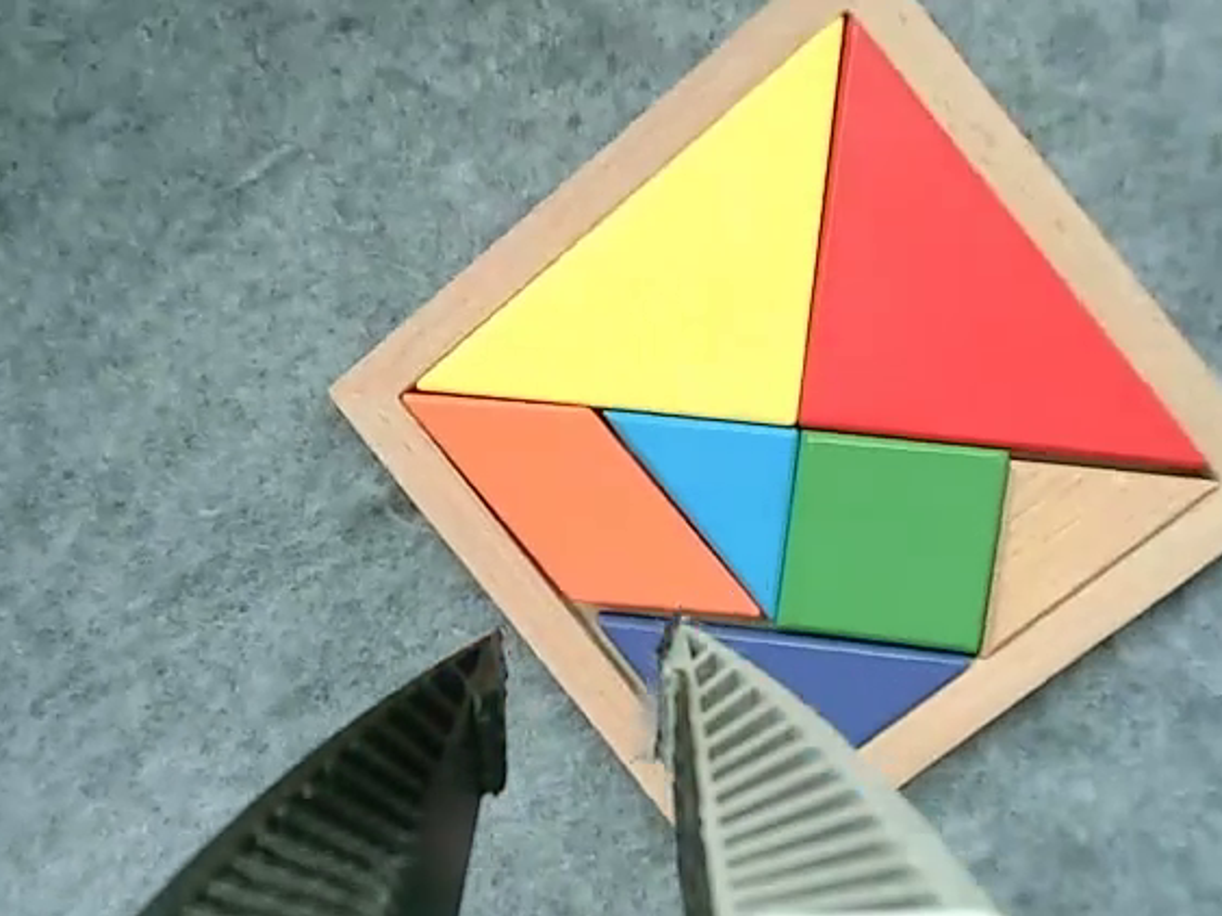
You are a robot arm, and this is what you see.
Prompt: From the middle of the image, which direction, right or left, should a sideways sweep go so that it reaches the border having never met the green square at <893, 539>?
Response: Left

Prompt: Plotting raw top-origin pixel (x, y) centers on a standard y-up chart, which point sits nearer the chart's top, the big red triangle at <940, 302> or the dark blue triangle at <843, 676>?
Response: The dark blue triangle

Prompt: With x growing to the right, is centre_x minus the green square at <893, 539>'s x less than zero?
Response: Yes

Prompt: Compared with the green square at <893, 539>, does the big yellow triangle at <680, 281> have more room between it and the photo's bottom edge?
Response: Yes

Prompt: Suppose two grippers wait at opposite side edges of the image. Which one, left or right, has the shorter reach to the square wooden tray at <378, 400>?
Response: Left

